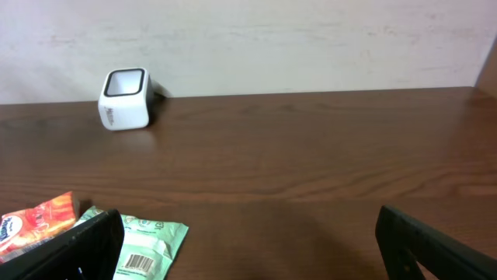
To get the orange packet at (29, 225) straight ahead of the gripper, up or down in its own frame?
down
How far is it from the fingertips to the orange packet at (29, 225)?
29.4 centimetres
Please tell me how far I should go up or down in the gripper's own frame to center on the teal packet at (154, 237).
down: 12.5 centimetres
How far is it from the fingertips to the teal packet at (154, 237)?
19.5 centimetres
